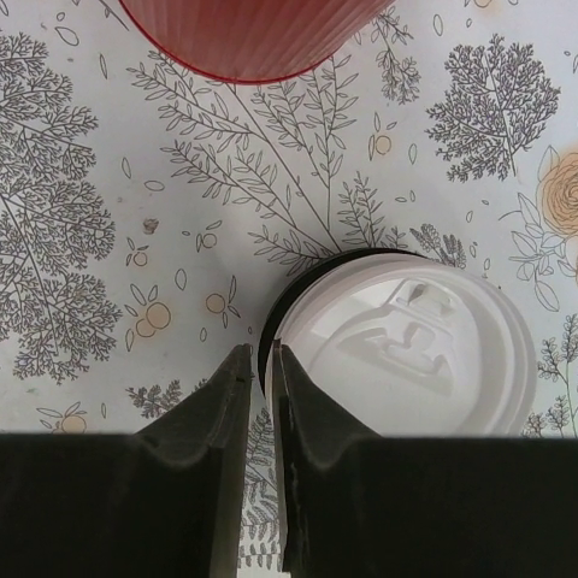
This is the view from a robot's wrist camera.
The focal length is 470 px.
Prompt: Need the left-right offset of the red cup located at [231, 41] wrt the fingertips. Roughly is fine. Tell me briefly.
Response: Roughly 1 cm left for the red cup located at [231, 41].

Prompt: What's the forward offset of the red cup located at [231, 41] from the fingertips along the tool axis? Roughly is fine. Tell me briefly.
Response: 6 cm forward.

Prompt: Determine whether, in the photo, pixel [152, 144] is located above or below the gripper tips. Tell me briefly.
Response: In the photo, pixel [152, 144] is above the gripper tips.

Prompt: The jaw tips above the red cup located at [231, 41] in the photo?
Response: No.

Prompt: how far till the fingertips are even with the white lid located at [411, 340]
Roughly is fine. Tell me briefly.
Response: 2 cm or so.

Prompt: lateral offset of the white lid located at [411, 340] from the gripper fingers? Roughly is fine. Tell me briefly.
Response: Just about 6 cm right.

